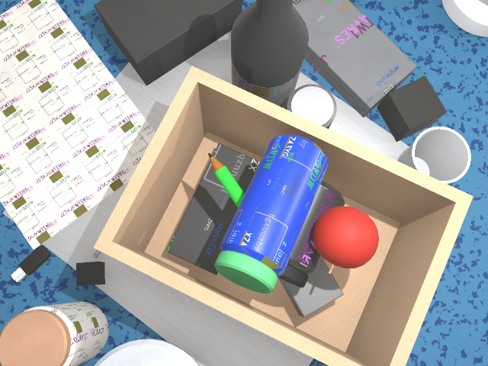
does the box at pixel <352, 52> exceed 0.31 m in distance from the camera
Yes
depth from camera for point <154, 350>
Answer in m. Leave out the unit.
0.597
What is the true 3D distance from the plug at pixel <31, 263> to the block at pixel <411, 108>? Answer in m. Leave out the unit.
0.502
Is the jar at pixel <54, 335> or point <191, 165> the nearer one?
jar at pixel <54, 335>
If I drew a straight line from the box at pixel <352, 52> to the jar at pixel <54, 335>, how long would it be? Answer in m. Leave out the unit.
0.476
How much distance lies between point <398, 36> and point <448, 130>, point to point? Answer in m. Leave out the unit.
0.189
